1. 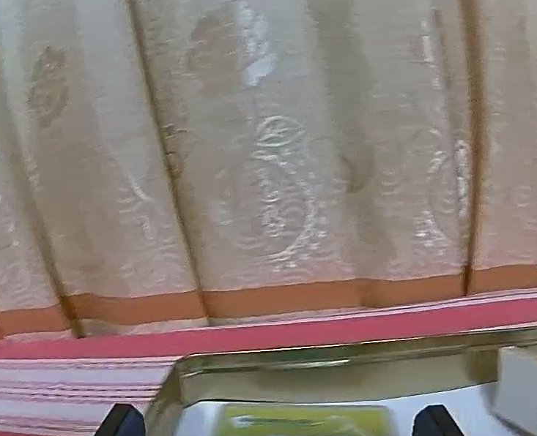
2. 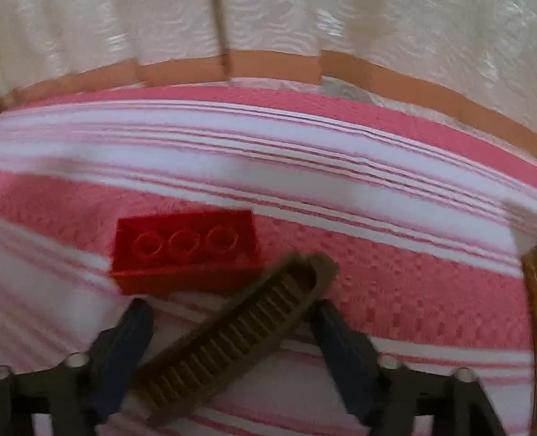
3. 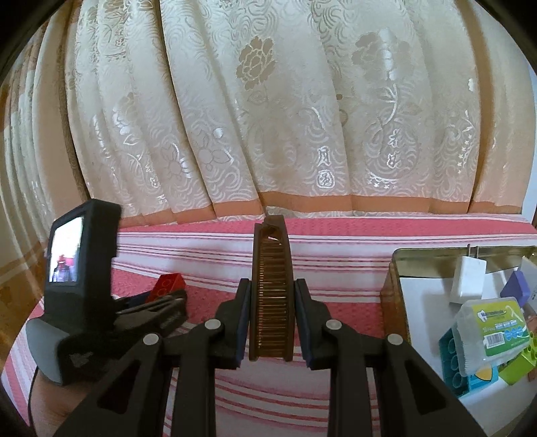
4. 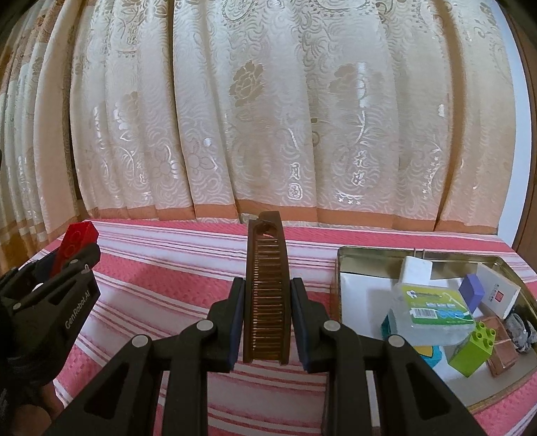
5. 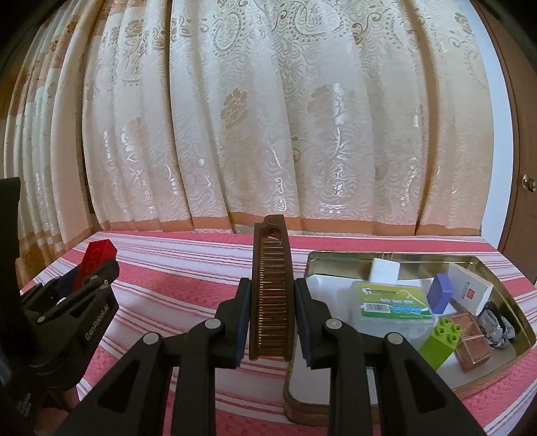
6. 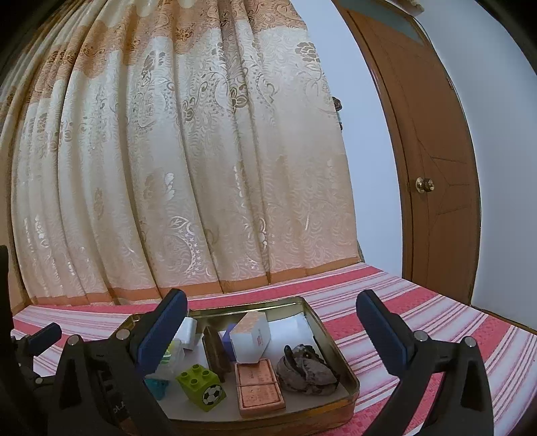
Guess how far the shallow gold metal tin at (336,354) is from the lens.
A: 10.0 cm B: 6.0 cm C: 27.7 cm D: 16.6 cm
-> D
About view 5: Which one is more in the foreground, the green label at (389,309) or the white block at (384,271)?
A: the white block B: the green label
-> B
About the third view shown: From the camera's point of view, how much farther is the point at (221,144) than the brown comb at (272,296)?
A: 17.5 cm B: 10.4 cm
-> A
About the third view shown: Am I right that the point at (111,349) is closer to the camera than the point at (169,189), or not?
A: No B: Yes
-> B
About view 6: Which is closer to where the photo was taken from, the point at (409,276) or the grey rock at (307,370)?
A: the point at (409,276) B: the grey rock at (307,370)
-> B
